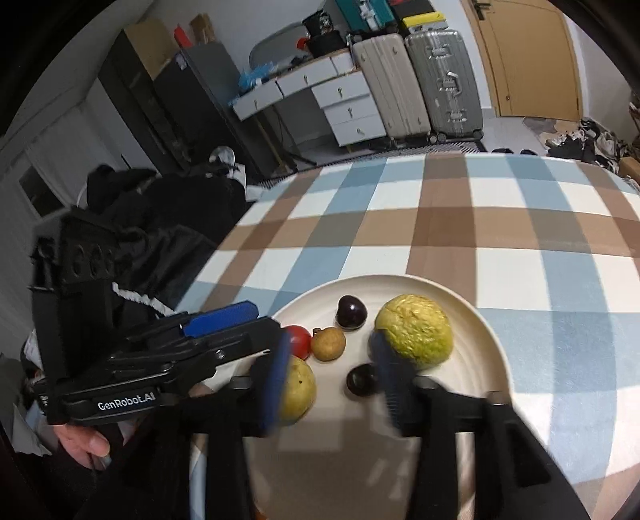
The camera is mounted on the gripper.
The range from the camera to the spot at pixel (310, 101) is 164 cm.
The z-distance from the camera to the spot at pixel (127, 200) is 49 cm.
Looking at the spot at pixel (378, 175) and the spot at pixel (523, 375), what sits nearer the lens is the spot at pixel (523, 375).
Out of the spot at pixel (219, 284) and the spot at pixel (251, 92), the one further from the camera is the spot at pixel (251, 92).
